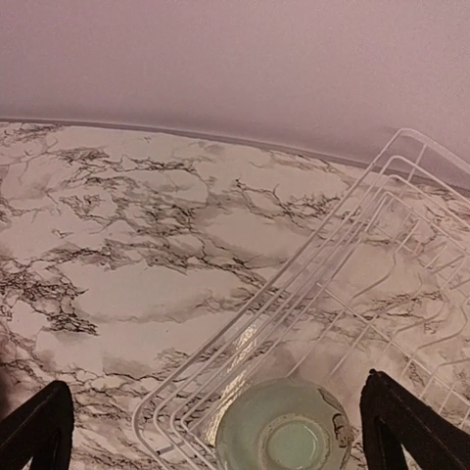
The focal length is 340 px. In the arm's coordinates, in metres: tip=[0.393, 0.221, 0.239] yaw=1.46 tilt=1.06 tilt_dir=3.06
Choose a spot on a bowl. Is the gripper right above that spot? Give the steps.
Bowl: pixel (285, 425)
Spot straight below the gripper: (225, 425)
Error right in the image: about 0.043 m
Error up in the image: about -0.003 m
Image right, in the arm's axes = (cos(yaw), sin(yaw)) = (cos(1.46), sin(1.46)) = (0.111, 0.994)
Image up, in the arm's axes = (-sin(yaw), cos(yaw)) = (-0.994, 0.111)
Move = error right * image right + error up * image up = 0.043 * (0.111, 0.994) + (-0.003) * (-0.994, 0.111) = (0.008, 0.042) m
Target = tip + move = (0.393, 0.221) + (0.008, 0.042) = (0.401, 0.263) m
Length of the move = sqrt(0.008^2 + 0.042^2) = 0.043 m
Lined up (within 0.02 m)? 0.043 >= 0.02, so no
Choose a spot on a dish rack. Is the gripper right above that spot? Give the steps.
Dish rack: pixel (409, 286)
Spot straight below the gripper: (225, 425)
Error right in the image: about 0.221 m
Error up in the image: about 0.134 m
Image right, in the arm's axes = (cos(yaw), sin(yaw)) = (cos(1.46), sin(1.46)) = (0.111, 0.994)
Image up, in the arm's axes = (-sin(yaw), cos(yaw)) = (-0.994, 0.111)
Move = error right * image right + error up * image up = 0.221 * (0.111, 0.994) + 0.134 * (-0.994, 0.111) = (-0.109, 0.235) m
Target = tip + move = (0.393, 0.221) + (-0.109, 0.235) = (0.284, 0.456) m
Length of the move = sqrt((-0.109)^2 + 0.235^2) = 0.259 m
Lined up (within 0.02 m)? 0.259 >= 0.02, so no
